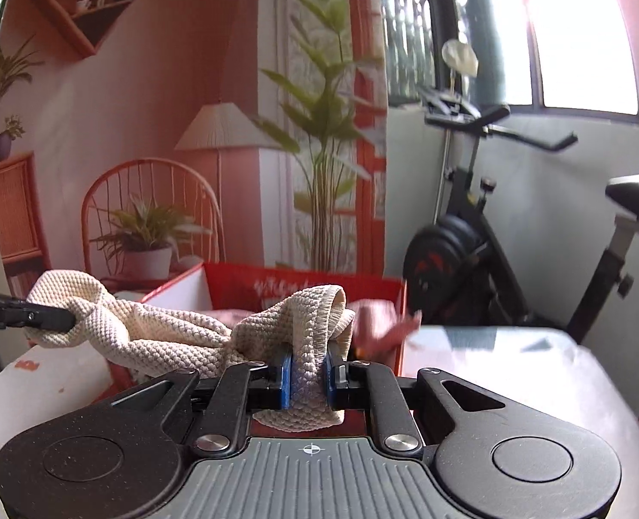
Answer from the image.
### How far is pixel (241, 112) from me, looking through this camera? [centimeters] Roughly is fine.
78 cm

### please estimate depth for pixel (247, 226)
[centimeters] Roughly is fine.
88 cm

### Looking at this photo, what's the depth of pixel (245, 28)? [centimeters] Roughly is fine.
70 cm

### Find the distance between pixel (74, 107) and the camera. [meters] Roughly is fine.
0.61 m

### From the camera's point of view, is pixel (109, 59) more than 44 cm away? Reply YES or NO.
YES

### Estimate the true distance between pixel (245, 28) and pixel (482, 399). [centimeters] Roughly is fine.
95 cm

